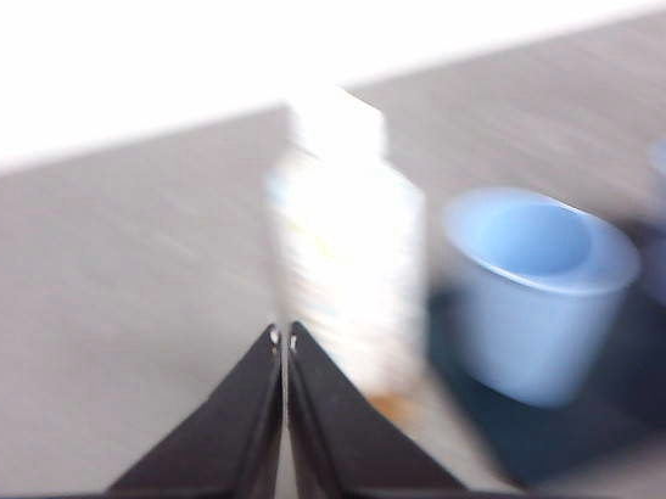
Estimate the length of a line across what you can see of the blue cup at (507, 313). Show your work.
Physical size ≈ 12.7 cm
Edges: (475, 379), (561, 203)
Size in the image = sqrt((561 - 475)^2 + (379 - 203)^2) = 196 px
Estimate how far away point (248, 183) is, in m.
0.594
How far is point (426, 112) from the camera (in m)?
0.676
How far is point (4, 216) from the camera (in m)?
0.590
